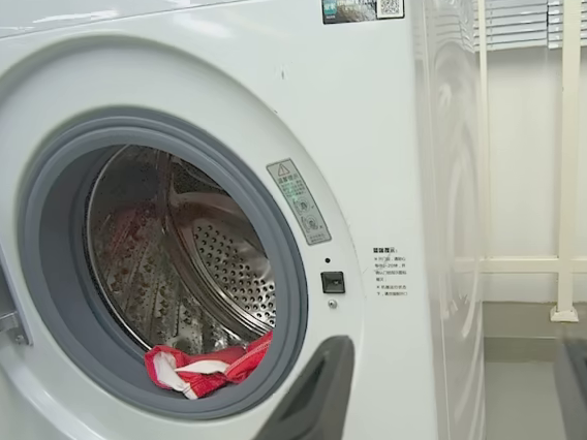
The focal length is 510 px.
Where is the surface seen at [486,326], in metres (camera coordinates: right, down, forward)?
(0.511, 0.283, 1.293)

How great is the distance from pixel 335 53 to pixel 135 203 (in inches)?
22.89

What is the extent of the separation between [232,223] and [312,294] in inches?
18.62

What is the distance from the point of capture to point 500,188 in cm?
138.5

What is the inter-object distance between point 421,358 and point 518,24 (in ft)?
3.733

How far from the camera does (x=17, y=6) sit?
56.5cm

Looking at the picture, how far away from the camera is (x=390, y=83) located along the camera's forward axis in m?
0.423

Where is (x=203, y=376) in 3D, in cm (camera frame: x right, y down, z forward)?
(-11.0, 19.0, 64.2)

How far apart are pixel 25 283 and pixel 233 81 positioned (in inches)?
14.14

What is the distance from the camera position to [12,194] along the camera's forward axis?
638 millimetres

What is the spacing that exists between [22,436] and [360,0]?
2.145 feet

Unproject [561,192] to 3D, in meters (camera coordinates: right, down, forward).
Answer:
(0.670, -0.085, 1.205)

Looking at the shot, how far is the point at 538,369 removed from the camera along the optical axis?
1138 millimetres

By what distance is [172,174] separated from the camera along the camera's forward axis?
0.981m

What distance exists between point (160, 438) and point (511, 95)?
46.66 inches

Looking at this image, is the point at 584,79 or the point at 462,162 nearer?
the point at 462,162

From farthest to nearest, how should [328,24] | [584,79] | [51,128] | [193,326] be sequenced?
[584,79]
[193,326]
[51,128]
[328,24]

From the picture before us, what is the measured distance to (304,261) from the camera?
1.668 ft

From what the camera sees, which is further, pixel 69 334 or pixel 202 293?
pixel 202 293

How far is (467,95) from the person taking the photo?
67.6 centimetres

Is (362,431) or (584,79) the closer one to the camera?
(362,431)

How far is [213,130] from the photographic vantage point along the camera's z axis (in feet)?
1.705

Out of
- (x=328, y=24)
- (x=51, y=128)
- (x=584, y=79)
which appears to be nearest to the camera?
(x=328, y=24)
